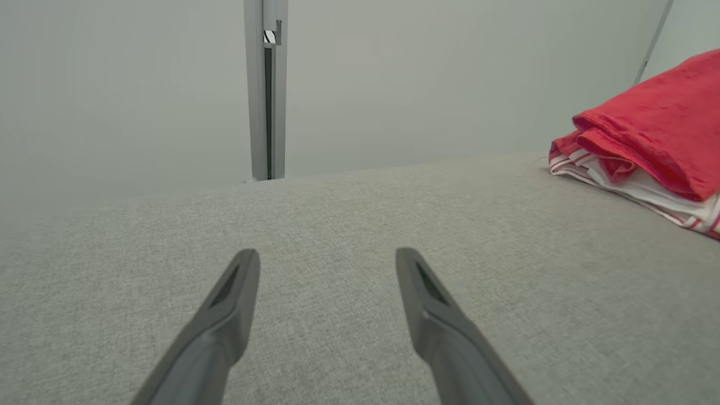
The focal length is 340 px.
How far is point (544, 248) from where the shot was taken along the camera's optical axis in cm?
23.9

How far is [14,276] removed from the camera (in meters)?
0.167

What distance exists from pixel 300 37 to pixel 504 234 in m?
0.479

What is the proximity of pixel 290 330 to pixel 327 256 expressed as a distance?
6.3 cm

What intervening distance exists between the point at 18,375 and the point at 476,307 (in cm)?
20.7

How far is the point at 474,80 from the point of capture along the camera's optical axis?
0.766 meters

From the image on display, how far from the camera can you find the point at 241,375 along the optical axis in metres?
0.128

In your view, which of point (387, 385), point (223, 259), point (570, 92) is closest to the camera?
point (387, 385)

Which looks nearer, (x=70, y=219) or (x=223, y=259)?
(x=223, y=259)

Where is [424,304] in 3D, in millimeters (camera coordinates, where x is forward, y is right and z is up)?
(80, 15, -24)

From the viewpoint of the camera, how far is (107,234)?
0.712ft

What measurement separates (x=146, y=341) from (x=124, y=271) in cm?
6.1

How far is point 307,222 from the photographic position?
247mm

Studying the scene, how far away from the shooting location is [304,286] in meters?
0.181

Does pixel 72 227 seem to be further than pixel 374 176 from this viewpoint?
No

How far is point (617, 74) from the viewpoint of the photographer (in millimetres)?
951

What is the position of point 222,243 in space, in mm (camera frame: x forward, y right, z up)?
(214, -89, -26)

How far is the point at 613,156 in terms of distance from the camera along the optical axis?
362 millimetres

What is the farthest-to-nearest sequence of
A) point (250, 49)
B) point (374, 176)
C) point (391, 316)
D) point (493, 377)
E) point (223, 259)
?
point (250, 49)
point (374, 176)
point (223, 259)
point (391, 316)
point (493, 377)

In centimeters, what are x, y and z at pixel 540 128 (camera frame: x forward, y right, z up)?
(91.9, 45.5, 18.5)

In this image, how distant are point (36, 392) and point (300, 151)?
575mm

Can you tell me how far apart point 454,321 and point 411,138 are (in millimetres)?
709

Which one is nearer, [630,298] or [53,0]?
[630,298]
